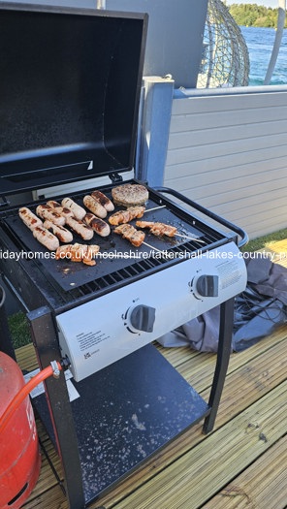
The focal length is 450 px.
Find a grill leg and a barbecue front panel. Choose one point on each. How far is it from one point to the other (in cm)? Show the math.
Grill leg: pixel (220, 362), depth: about 143.6 cm
Barbecue front panel: pixel (148, 308), depth: about 102.7 cm
Offset across the image: about 31.9 cm
Depth offset = 143.6 - 102.7 = 40.9 cm
Total distance = sqrt(offset across the image^2 + depth offset^2) = sqrt(31.9^2 + 40.9^2) = 51.9 cm
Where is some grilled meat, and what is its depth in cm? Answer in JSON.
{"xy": [78, 253], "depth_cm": 111.1}
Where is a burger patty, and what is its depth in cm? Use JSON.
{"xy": [130, 195], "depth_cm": 135.9}
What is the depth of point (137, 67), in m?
1.317
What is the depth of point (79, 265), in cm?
111.1
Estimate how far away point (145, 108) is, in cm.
192.1
